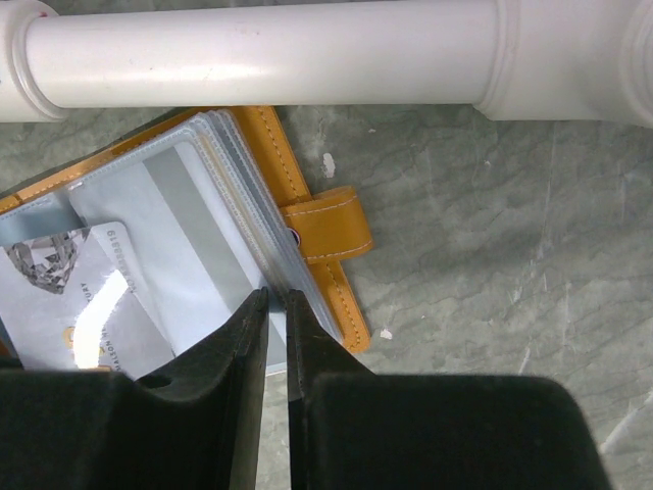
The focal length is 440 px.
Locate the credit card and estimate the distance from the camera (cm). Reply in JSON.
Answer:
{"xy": [72, 296], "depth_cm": 15.4}

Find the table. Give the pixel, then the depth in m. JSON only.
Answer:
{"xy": [517, 256], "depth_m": 0.155}

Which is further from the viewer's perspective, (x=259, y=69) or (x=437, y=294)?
(x=437, y=294)

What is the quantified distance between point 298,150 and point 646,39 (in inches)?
3.63

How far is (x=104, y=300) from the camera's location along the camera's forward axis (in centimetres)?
15.8

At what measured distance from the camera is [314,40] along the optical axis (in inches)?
4.27

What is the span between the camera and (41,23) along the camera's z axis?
113mm

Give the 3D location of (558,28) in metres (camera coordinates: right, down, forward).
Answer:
(0.050, -0.047, 0.098)

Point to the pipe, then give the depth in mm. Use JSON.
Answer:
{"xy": [261, 52], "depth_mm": 110}

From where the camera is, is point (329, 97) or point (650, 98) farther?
point (329, 97)

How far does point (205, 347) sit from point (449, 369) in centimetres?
11.2

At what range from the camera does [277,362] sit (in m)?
0.163

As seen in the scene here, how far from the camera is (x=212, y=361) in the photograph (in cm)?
8.3

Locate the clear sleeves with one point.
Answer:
(211,174)

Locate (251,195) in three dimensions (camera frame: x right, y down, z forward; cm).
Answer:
(-2.4, -1.5, 13.7)

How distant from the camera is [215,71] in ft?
0.369

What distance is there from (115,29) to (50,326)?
10.7 cm

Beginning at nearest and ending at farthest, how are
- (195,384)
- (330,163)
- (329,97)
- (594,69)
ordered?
1. (195,384)
2. (594,69)
3. (329,97)
4. (330,163)

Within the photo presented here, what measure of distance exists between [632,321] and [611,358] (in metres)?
0.016

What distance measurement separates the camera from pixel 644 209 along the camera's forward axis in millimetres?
145

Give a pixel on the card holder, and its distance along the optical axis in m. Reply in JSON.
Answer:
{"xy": [325, 224], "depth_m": 0.144}

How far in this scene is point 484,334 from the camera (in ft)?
0.547
